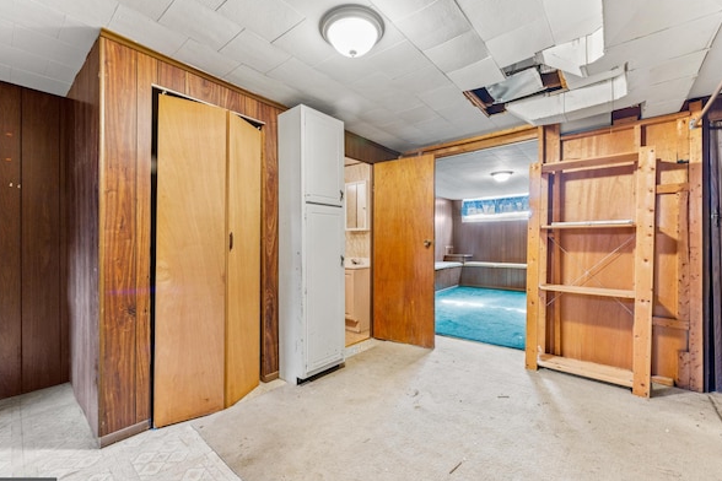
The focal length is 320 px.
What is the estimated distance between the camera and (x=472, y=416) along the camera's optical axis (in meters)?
2.12

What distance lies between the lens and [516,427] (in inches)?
78.0

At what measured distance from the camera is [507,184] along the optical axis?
22.5 feet

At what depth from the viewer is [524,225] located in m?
8.21

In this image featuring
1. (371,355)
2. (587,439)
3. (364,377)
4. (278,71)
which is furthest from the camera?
(371,355)

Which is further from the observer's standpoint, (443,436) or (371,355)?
(371,355)

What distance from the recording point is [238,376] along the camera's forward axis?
94.2 inches

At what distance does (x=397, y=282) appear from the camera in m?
3.82

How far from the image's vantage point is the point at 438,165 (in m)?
5.24

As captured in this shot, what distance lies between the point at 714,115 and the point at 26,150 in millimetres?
5351

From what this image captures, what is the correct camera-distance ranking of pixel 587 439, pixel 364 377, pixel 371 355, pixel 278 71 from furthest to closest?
pixel 371 355, pixel 364 377, pixel 278 71, pixel 587 439

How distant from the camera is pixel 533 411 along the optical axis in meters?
2.17

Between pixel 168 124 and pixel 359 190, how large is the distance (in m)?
2.66

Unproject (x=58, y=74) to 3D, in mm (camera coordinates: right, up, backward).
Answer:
(-2178, 1196, -2327)

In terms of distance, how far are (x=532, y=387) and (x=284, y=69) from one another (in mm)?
3091

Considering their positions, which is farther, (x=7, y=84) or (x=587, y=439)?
(x=7, y=84)

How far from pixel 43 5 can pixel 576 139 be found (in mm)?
3891

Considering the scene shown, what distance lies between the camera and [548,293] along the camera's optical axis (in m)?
3.05

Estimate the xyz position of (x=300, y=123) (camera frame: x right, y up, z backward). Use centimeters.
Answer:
(-50, 96, -263)

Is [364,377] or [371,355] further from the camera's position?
[371,355]

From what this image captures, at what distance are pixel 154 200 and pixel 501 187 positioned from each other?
6.87 metres

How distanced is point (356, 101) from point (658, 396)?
3.34 meters

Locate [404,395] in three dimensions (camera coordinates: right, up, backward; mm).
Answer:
(334, -1191, -2420)
